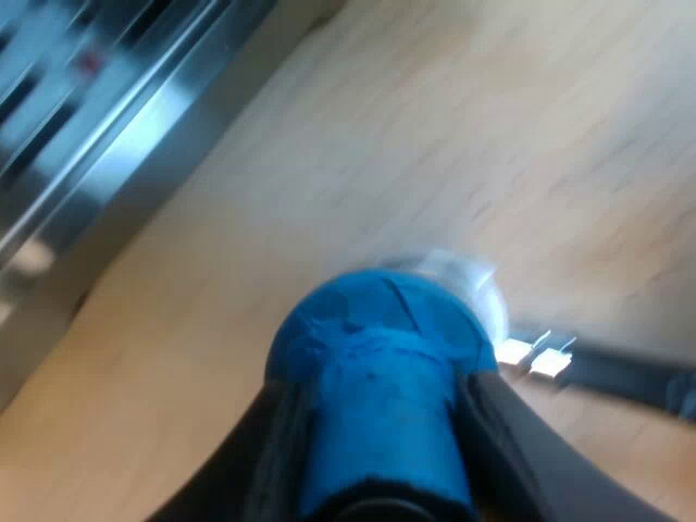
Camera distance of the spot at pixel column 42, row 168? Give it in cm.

Roughly 21.3 cm from the viewpoint.

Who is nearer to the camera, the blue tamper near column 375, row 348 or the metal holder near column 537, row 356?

The blue tamper is nearer.

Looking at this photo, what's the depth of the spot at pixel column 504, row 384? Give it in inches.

Depth: 4.3 in.

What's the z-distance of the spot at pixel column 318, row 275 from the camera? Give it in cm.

It's roughly 27.4 cm from the lens.

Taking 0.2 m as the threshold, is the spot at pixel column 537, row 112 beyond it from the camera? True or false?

True

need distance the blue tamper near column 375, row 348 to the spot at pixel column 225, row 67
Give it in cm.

15.2 cm

